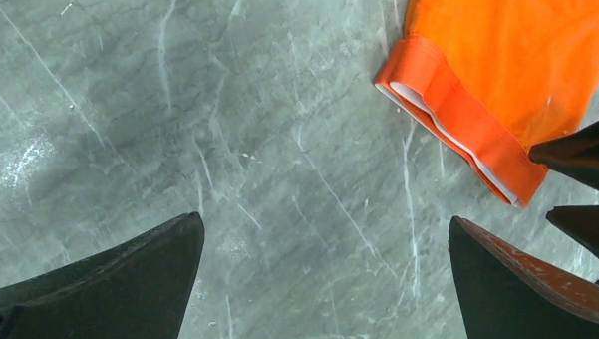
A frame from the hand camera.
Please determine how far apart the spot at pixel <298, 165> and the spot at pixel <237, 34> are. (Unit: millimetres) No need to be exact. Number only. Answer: 78
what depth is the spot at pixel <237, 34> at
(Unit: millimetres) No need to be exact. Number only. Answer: 230
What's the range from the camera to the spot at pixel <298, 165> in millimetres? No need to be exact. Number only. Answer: 252
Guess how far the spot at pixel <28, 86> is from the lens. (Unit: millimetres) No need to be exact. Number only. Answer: 202
